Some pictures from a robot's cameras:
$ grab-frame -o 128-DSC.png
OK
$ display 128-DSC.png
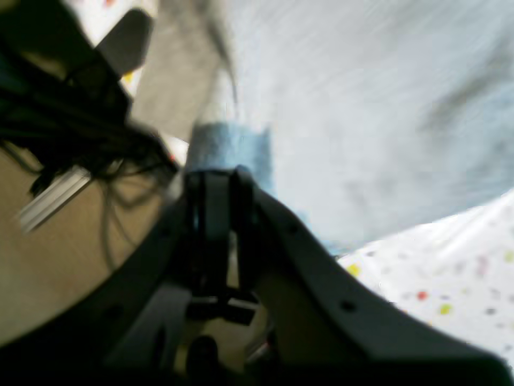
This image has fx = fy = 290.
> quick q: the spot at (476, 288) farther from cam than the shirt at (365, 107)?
yep
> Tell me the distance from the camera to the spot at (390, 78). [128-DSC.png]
0.206 m
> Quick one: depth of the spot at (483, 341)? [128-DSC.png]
0.286 m
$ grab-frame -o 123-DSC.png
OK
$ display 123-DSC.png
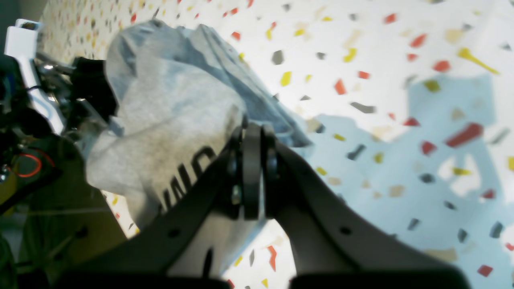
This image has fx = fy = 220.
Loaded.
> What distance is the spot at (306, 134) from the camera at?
0.183 m
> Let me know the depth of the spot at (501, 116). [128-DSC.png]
0.253 m
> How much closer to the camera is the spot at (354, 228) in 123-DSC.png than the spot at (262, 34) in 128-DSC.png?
0.114 m
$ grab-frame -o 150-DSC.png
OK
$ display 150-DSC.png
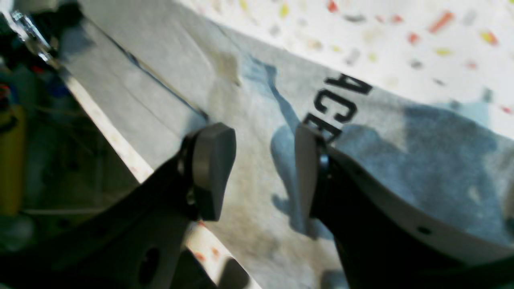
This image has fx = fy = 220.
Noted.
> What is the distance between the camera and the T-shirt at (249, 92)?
0.224 m
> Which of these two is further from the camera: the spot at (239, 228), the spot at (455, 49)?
the spot at (239, 228)
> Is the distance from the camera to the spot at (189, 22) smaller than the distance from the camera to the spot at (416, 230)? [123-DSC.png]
nope
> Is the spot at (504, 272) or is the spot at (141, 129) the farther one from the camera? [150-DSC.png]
the spot at (141, 129)
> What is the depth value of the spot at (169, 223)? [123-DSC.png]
0.061 m
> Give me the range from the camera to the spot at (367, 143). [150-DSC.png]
0.181 m
